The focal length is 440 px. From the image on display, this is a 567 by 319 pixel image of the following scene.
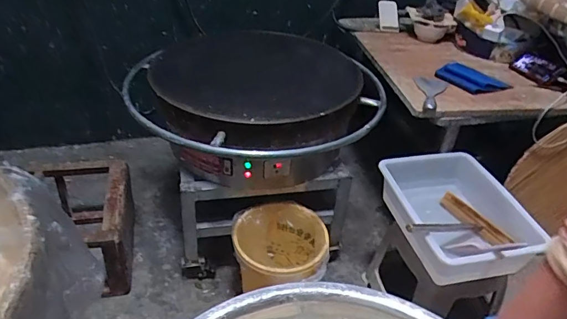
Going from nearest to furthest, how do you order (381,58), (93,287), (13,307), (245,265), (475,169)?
(13,307) → (93,287) → (245,265) → (475,169) → (381,58)

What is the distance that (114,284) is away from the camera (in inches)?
48.14

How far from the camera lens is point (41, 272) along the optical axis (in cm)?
75.3

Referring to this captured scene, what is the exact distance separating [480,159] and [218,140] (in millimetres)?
787

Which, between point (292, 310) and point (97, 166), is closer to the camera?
point (292, 310)

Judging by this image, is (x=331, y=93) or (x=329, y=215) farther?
(x=329, y=215)

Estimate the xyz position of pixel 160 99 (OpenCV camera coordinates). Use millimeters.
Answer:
(-310, -151, 1099)

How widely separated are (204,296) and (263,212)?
1.074 feet

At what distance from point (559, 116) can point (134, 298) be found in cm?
131.1

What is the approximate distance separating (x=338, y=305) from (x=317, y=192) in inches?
23.35

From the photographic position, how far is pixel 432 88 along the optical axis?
122.4cm

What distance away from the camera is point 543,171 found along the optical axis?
132.0cm

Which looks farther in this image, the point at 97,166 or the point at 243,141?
the point at 97,166

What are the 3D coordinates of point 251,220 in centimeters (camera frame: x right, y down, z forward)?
(-8.8, 16.5, 118.4)

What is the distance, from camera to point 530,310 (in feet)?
1.406

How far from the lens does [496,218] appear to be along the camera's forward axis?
1230mm

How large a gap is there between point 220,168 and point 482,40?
95.6cm

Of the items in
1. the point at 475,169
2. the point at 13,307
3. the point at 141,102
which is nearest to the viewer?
the point at 13,307

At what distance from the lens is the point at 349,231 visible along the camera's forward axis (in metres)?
1.556

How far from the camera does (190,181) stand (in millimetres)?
1179

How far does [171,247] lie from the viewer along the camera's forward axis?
4.737 ft

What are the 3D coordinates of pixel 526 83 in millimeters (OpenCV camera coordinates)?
(695, -216, 1246)

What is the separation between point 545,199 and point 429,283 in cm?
61.3
